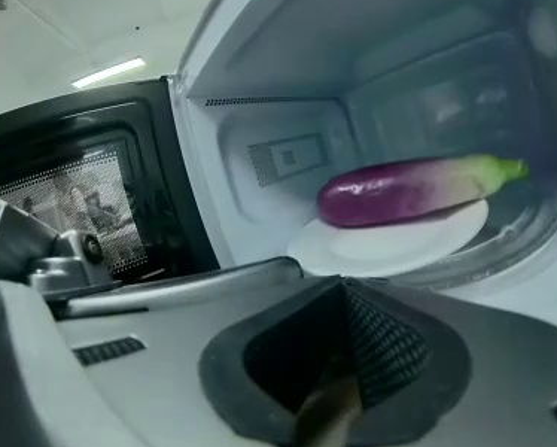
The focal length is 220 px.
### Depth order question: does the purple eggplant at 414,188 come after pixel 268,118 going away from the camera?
No

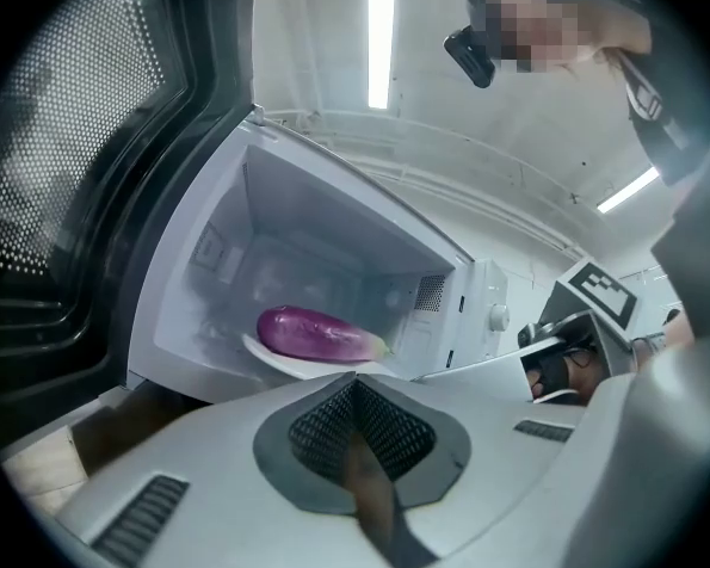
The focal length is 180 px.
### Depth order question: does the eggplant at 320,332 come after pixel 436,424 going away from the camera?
Yes

